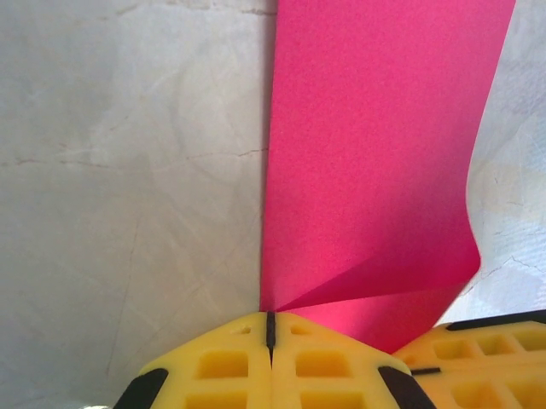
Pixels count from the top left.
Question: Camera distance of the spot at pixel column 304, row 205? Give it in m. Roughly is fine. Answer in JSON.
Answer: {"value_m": 0.09}

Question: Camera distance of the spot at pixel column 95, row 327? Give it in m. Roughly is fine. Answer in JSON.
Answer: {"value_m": 0.07}

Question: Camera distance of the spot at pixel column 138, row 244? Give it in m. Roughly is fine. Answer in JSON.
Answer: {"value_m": 0.07}

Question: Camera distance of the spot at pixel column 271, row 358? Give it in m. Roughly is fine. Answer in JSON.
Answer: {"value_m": 0.07}

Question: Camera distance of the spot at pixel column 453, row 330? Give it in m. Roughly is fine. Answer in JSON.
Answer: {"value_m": 0.11}

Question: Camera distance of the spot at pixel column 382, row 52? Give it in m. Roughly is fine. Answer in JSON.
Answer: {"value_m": 0.08}

